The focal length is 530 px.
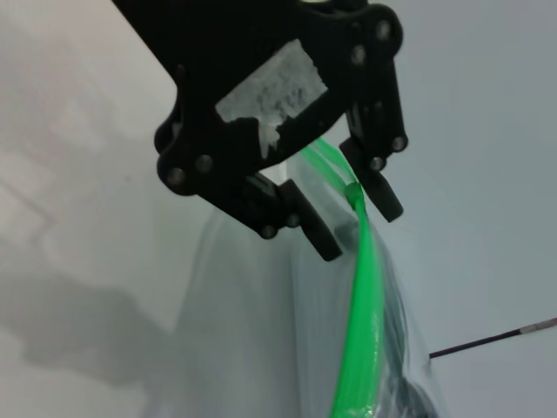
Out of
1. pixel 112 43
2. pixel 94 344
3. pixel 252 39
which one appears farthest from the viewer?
pixel 112 43

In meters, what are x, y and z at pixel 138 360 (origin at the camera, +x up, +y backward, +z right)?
(-0.080, -0.281, -0.077)

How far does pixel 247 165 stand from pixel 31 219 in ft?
0.536

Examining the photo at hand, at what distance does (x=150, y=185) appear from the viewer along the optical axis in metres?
0.335

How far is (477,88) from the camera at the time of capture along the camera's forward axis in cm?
41.8

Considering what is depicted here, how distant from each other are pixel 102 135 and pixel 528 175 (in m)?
0.294

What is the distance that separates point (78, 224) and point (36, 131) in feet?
0.184

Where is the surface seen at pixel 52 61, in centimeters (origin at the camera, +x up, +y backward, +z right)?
(8.9, -31.7, -13.8)

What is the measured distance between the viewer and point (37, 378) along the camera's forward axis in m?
0.241

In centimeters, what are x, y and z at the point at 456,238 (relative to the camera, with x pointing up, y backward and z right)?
(-2.2, -41.2, 13.4)

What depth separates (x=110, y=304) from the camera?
0.282 metres

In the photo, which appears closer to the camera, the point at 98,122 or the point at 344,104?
the point at 344,104

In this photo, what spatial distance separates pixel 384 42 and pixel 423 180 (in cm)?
31.0

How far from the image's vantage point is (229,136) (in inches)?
5.86

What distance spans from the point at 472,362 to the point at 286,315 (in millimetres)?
141

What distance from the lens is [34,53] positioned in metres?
0.310

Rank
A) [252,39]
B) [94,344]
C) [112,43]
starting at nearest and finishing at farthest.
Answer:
[252,39], [94,344], [112,43]

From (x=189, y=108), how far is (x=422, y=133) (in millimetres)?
336

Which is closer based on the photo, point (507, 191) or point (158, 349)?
point (158, 349)

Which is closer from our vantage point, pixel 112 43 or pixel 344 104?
pixel 344 104

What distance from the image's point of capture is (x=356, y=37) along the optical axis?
0.136 meters

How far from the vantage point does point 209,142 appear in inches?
5.86

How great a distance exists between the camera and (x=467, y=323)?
0.399 metres
